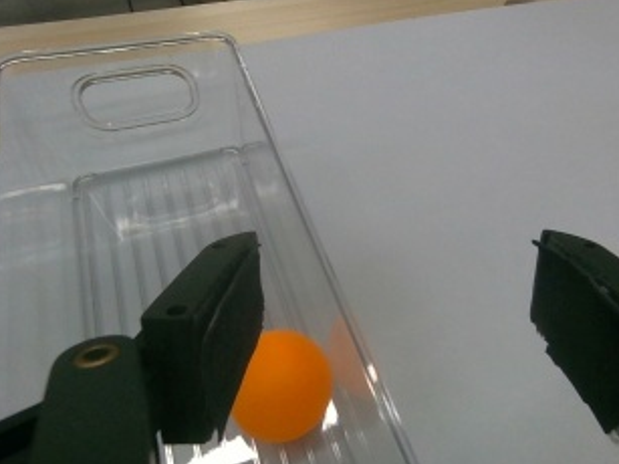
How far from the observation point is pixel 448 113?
29.9 centimetres

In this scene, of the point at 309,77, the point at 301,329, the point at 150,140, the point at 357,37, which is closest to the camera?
the point at 301,329

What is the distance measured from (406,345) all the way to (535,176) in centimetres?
14.8

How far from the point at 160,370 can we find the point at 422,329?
6.26 inches

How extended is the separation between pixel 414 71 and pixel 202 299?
30.1 centimetres

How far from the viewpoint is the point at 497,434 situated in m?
0.18

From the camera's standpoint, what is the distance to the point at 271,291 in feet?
0.72

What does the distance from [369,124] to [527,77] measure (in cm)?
14.4

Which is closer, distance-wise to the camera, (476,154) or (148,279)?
(148,279)

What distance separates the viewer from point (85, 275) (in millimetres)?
223

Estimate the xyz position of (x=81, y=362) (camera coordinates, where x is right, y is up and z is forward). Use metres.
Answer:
(-0.033, -0.019, 0.067)

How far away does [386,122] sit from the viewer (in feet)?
0.96

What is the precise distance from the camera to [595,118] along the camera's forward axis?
0.993 feet

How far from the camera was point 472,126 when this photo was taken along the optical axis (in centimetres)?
29.2

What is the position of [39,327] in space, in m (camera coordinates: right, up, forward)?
(-0.120, -0.043, 0.208)

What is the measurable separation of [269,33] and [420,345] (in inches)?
11.82

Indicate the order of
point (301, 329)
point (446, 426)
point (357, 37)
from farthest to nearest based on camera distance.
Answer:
point (357, 37) > point (301, 329) > point (446, 426)

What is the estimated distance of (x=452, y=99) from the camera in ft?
1.01

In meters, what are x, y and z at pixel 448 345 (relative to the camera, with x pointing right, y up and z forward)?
(0.067, -0.054, 0.202)

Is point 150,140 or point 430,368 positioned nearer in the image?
point 430,368

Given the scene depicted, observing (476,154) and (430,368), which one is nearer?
(430,368)

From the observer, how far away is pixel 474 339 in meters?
0.20

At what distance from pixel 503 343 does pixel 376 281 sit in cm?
6.9
